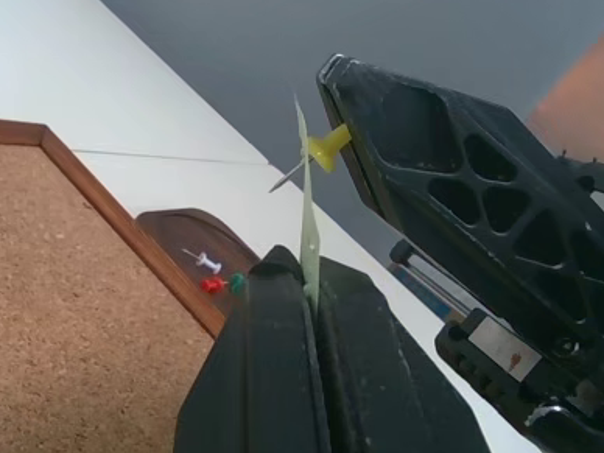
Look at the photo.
Looking at this photo, what's the depth of the yellow pushpin? A rough figure will do. Tell me briefly. Not visible? Then just say 'missing'.
10cm.

Distance from camera to the point at [421, 134]: does it exceed 7cm? Yes or no?
yes

does the point at [397, 159] sit further than 30cm away from the lens
Yes or no?
no

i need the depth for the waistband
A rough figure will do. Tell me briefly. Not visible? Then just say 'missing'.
missing

